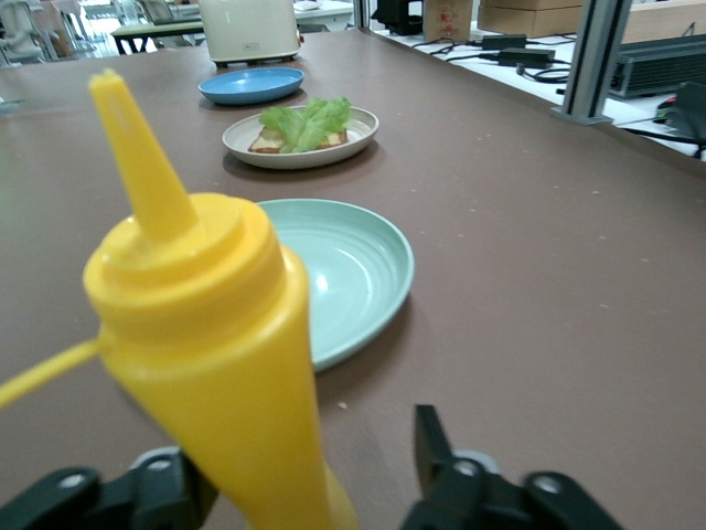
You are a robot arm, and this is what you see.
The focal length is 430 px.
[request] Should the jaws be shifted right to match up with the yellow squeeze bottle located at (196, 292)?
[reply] No.
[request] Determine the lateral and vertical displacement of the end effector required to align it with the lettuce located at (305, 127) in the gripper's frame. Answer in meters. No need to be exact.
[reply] 0.05 m left, 0.19 m up.
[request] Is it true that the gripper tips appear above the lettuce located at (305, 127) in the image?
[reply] No.
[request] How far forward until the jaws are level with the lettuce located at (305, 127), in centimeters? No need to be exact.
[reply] 37 cm.
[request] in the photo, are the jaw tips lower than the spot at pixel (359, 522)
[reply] No.
